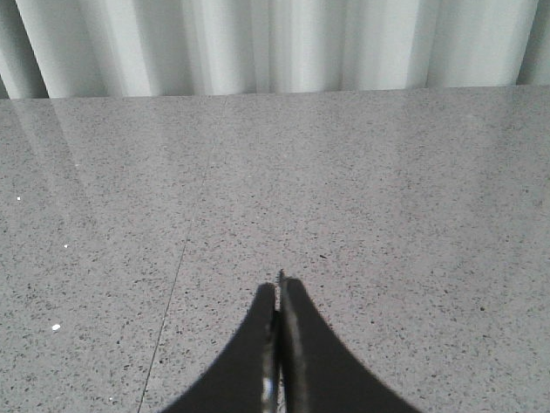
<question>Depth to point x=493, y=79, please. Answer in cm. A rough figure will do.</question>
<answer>The z-distance from the camera to point x=493, y=79 is 65 centimetres.</answer>
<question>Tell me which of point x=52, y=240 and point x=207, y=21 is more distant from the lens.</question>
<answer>Of the two, point x=52, y=240 and point x=207, y=21, the farther is point x=207, y=21.</answer>
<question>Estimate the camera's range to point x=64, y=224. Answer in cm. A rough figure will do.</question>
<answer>The z-distance from the camera to point x=64, y=224 is 42 centimetres.</answer>
